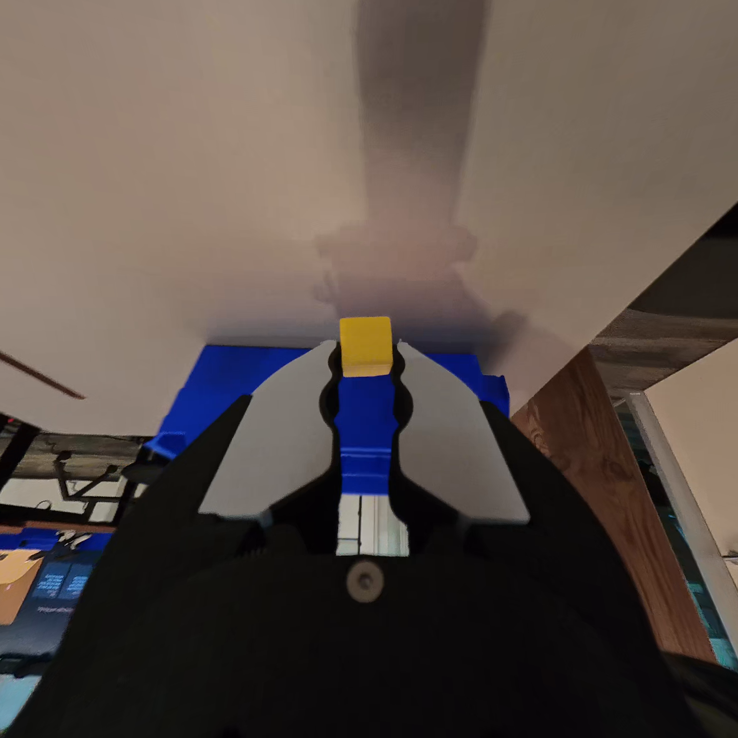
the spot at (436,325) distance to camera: 0.267 m
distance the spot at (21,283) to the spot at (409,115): 0.301 m
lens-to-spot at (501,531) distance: 0.061 m
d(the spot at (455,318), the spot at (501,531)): 0.215 m
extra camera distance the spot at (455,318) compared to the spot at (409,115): 0.119 m
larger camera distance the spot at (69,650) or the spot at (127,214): the spot at (127,214)
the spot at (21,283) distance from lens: 0.234 m
